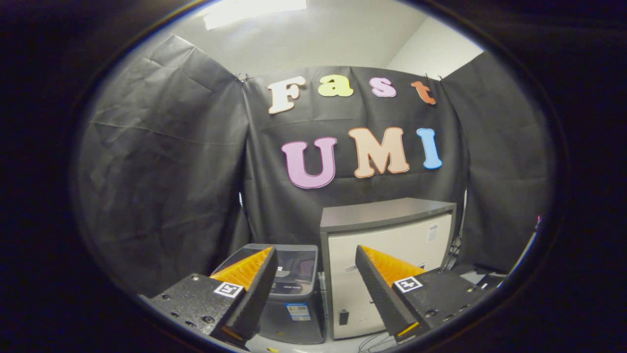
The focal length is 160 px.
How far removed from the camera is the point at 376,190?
73.2cm

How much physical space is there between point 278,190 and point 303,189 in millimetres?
123

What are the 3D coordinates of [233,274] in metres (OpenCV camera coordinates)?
(-0.058, 0.073, 0.082)

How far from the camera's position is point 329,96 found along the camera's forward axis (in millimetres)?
734

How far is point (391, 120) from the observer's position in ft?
2.345

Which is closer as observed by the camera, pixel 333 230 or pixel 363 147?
pixel 333 230

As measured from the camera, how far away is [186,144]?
0.464 m

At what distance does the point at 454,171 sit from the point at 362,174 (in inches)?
21.61

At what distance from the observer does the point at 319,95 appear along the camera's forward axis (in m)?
0.753

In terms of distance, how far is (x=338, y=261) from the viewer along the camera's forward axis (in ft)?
1.017

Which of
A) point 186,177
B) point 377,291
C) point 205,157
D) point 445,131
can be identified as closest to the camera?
point 377,291

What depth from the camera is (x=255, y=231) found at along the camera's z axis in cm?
76.4

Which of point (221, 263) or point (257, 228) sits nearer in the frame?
point (221, 263)

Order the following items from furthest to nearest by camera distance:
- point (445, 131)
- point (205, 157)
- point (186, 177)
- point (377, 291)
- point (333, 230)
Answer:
point (445, 131) > point (205, 157) > point (186, 177) > point (333, 230) > point (377, 291)

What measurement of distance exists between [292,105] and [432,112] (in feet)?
2.730

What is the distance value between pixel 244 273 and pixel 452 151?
1.029 meters

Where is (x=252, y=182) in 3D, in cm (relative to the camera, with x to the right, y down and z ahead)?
(-33.0, -0.2, 76.5)

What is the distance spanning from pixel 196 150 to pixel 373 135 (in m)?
0.822

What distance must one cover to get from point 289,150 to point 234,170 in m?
0.303

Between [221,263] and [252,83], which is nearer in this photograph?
[221,263]

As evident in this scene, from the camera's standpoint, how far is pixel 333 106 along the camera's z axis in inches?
29.42

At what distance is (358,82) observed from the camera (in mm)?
720

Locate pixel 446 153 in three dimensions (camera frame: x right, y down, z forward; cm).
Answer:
(72.2, -18.8, 66.8)
